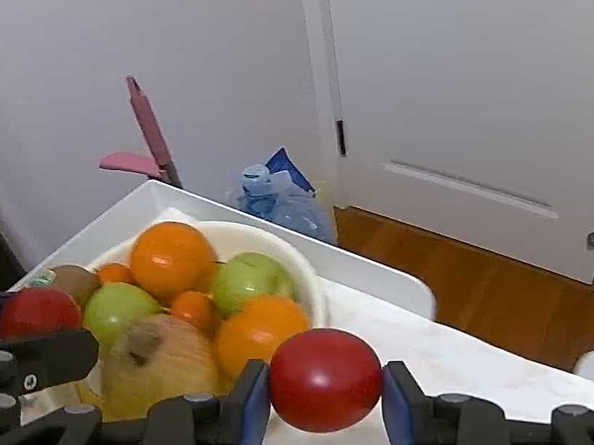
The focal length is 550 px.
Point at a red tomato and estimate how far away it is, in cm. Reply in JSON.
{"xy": [324, 374], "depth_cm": 13.1}
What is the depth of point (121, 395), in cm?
27.6
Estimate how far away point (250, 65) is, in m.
1.21
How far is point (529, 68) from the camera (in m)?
1.07
